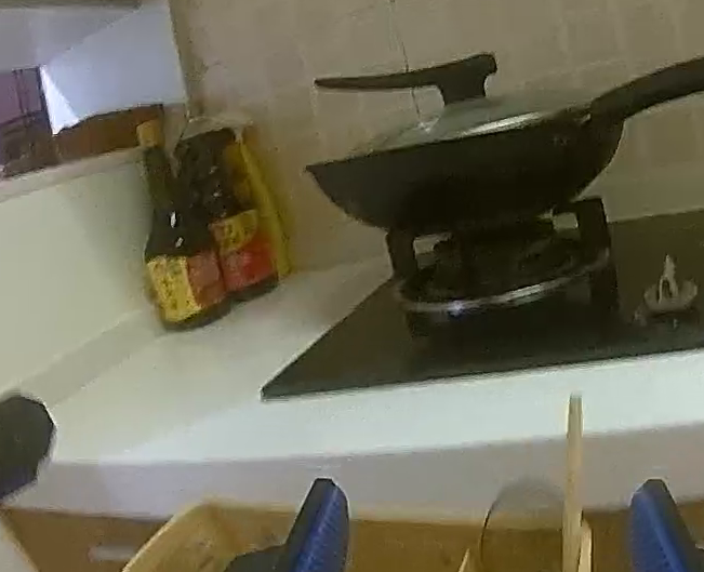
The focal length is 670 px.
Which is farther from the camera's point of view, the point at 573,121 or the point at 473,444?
the point at 573,121

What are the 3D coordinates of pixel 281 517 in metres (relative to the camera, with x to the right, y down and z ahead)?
(-0.033, 0.099, 0.275)

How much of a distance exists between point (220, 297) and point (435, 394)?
0.497 m

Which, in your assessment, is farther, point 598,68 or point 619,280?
point 598,68

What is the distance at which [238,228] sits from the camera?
35.64 inches

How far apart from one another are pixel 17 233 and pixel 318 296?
384mm

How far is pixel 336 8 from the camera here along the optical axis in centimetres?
91.9

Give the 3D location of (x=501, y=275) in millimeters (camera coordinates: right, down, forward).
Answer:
(135, -10, 593)

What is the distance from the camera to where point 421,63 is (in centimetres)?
89.5

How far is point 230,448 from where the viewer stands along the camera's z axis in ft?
1.458

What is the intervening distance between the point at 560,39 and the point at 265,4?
448 millimetres

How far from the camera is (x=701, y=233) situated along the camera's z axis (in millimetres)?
609

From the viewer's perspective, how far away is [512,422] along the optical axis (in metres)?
0.363

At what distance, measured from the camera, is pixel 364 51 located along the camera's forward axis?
92.2cm

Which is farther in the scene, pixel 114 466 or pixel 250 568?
pixel 114 466

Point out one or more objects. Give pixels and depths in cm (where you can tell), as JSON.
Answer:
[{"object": "wooden chopstick", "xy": [572, 468]}, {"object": "metal spoon", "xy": [522, 539], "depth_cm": 21.4}]

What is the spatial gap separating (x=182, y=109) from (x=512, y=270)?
0.668m

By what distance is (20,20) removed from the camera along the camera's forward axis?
838 millimetres
